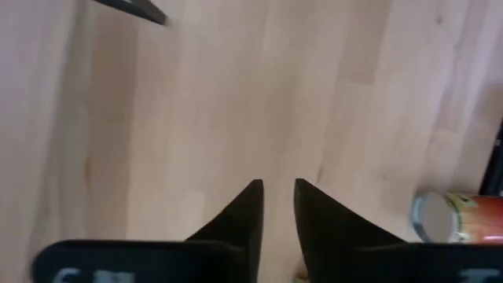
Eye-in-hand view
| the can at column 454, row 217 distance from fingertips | 29 cm |
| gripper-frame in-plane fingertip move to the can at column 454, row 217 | right by 22 cm; down by 12 cm |
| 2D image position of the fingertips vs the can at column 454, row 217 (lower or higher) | higher |
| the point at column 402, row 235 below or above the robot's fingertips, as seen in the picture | below |
